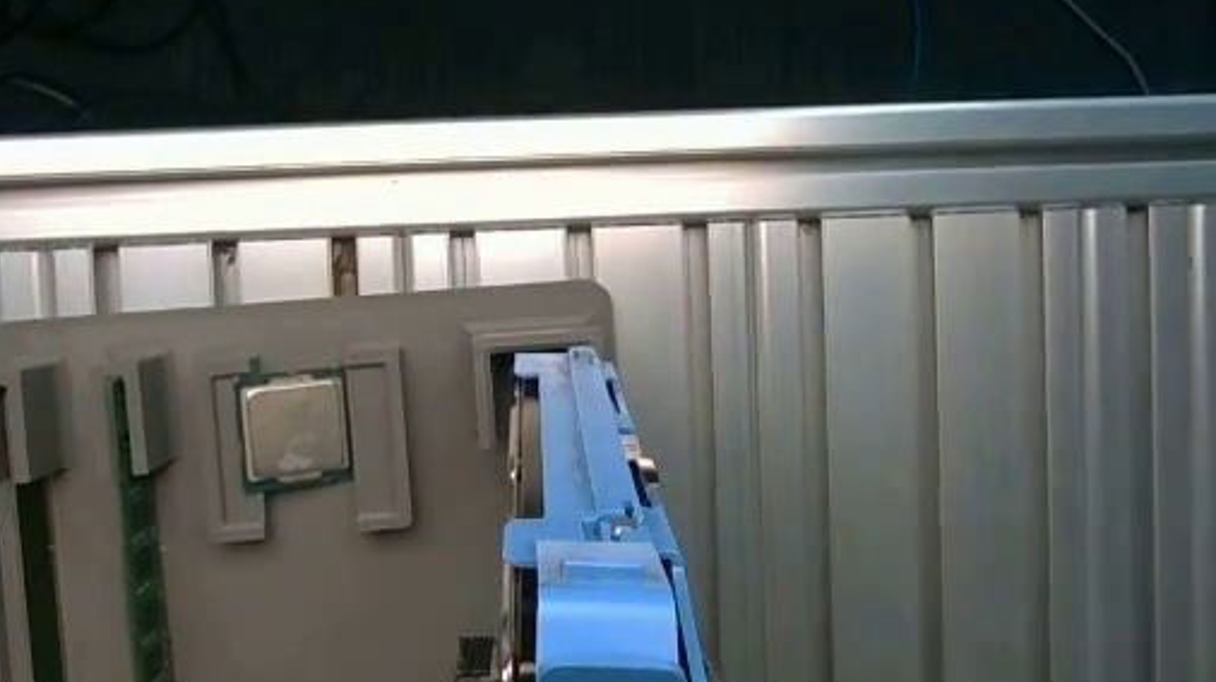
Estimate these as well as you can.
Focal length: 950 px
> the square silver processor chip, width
3.2 cm.
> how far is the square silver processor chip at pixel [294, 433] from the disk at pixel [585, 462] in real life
16.5 cm.
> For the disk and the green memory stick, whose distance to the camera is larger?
The green memory stick.
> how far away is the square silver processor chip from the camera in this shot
31.0 cm.
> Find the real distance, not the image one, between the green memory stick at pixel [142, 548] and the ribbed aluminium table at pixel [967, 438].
28.2 cm.
